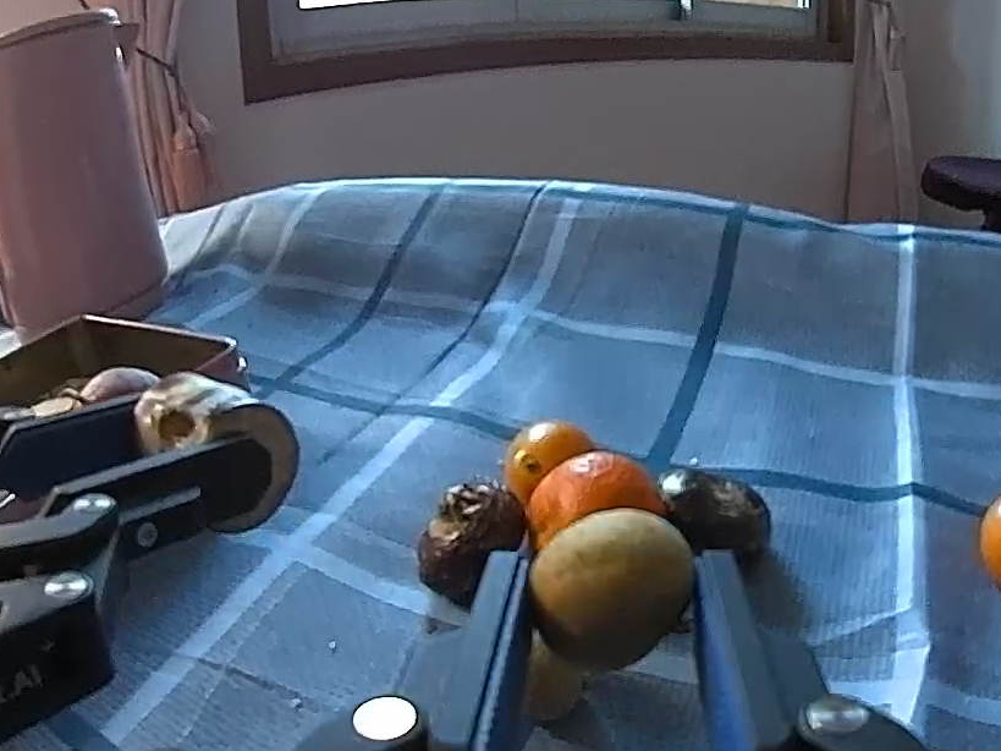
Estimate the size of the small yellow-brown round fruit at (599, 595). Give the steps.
True span: about 2.6 cm
Edges: (549, 647), (670, 525)
Span in pixels = sqrt((670 - 549)^2 + (647 - 525)^2) = 172 px
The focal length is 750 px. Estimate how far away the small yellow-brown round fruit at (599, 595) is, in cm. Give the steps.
Distance = focal length * true span / span in pixels = 750 * 2.6 / 172 = 11.3 cm
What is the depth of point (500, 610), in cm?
9.8
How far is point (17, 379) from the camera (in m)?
0.31
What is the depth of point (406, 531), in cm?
26.1
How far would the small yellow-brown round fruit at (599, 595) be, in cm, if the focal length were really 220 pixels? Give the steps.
Distance = focal length * true span / span in pixels = 220 * 2.6 / 172 = 3.3 cm
